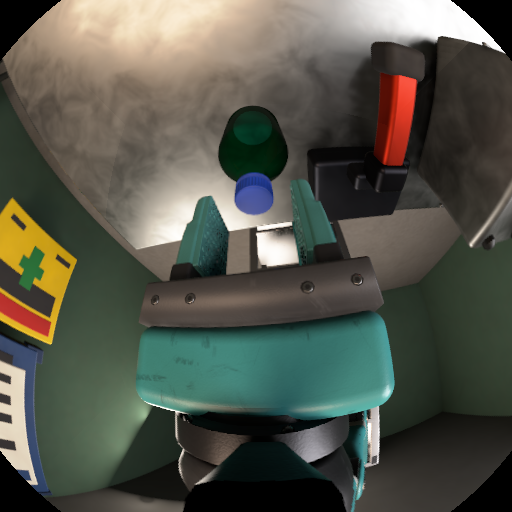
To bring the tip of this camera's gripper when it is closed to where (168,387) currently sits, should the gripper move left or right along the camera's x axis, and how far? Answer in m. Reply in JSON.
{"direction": "left", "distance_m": 0.030}

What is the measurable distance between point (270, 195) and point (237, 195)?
2.3 centimetres

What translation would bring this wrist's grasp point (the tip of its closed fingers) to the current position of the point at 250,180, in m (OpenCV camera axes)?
(-0.004, -0.020, -0.002)

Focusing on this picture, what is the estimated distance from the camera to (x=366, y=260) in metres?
0.063

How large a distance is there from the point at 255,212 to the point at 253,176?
27 mm

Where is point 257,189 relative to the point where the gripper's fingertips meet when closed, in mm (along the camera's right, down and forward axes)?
(1, -12, -4)

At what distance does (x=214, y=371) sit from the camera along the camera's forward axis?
52 millimetres

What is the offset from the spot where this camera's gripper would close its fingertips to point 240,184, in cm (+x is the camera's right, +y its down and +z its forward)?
(-1.1, -1.8, 0.1)

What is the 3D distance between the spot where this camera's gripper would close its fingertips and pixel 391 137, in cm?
15.2

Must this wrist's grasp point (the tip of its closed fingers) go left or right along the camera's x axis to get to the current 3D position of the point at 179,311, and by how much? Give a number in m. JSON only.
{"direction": "left", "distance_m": 0.029}

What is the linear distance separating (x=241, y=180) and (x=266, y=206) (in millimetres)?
26

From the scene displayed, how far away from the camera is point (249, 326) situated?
0.203 ft

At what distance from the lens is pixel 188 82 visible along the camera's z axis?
16.0 cm

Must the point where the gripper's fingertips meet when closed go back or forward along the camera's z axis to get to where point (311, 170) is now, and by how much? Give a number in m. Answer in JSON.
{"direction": "forward", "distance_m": 0.115}

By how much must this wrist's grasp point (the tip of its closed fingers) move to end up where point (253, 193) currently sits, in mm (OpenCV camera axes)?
(-2, -10, -1)

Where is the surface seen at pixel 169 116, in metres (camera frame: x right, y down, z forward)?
(-0.116, -0.188, 0.195)

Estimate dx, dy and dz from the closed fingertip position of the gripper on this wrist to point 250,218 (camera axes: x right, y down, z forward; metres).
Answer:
(-0.011, -0.041, 0.243)

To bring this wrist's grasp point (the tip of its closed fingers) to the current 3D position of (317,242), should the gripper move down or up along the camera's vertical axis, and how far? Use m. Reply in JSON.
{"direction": "down", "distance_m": 0.026}

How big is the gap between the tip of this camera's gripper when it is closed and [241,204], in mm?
13

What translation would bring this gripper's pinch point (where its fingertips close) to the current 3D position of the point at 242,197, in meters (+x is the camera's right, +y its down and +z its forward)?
(-0.009, -0.008, 0.002)
